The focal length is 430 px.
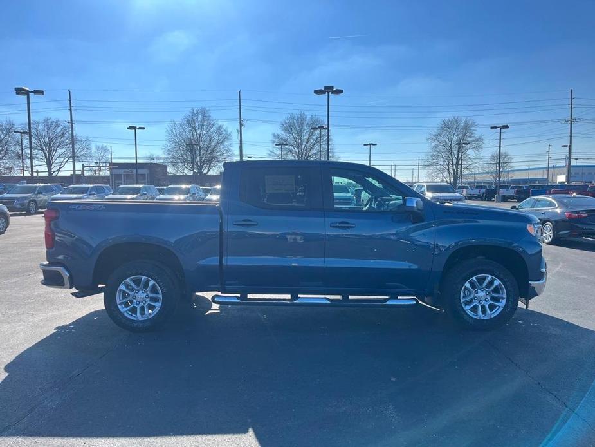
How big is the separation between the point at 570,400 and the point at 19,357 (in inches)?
211

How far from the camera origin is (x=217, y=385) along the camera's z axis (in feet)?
12.9

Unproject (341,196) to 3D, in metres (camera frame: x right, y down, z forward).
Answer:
(0.54, -0.32, 5.16)

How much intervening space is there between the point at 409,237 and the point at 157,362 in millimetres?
3140

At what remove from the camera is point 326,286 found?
5145 mm

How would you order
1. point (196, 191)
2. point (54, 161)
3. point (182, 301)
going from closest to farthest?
point (182, 301), point (196, 191), point (54, 161)

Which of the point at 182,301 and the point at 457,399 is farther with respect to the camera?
the point at 182,301

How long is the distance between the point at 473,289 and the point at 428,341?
0.88 m

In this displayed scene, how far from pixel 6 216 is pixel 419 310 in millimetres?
15172

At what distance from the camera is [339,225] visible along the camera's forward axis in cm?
500

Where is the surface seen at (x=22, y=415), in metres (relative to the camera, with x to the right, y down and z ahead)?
(-2.21, 1.54, 3.42)

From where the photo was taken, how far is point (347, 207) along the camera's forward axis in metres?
5.12

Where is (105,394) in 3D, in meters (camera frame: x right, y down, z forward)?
(-1.70, 1.52, 3.78)

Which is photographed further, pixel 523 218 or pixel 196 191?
pixel 196 191

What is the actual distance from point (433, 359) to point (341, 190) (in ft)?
7.07

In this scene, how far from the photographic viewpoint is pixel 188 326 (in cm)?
559

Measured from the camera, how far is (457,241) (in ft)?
16.7

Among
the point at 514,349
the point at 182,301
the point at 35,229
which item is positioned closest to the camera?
the point at 514,349

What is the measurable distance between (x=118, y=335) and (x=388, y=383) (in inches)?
130

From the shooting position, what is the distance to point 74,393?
380cm

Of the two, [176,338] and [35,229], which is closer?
[176,338]

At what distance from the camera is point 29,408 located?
3527 millimetres

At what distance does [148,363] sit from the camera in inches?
174
